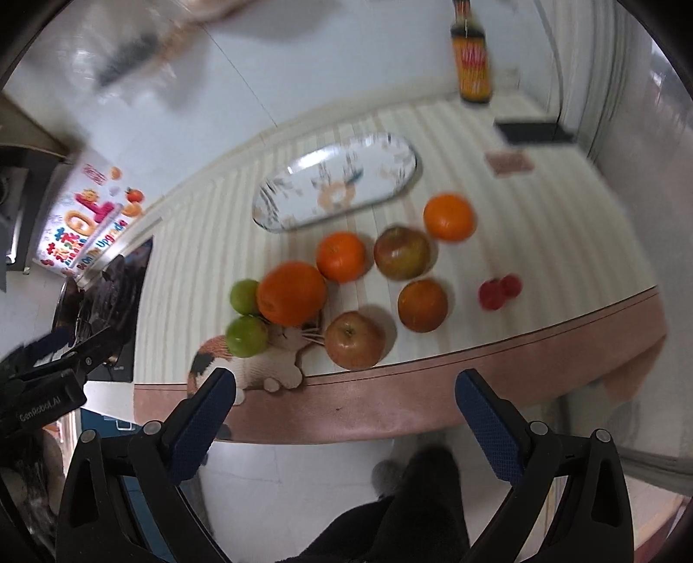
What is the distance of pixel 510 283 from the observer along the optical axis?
0.265m

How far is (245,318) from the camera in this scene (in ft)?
1.103

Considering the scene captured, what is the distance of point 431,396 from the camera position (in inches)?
10.64

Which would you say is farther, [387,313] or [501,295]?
[387,313]

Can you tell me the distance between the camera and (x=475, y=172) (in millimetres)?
348

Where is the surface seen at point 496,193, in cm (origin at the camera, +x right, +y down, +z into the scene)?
(22.0, -14.6, 32.5)

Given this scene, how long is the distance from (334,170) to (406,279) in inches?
9.67

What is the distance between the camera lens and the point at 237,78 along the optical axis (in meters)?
0.350

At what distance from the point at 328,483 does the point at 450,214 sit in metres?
1.142

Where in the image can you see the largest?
(292, 293)

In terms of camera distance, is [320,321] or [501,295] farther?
[320,321]

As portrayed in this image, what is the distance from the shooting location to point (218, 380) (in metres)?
0.099

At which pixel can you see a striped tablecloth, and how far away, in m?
(542, 224), 0.287 m

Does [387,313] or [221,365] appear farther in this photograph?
[221,365]

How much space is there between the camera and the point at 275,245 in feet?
1.375

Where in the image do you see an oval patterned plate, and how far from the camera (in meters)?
(336, 186), 0.413 meters

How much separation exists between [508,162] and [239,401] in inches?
21.82

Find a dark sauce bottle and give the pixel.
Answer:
(471, 65)

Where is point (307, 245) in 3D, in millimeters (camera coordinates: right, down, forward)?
(-57, -73, 397)

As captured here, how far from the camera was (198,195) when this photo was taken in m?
0.576

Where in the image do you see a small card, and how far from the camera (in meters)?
(509, 163), 0.334 meters

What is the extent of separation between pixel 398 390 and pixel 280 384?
0.501 feet
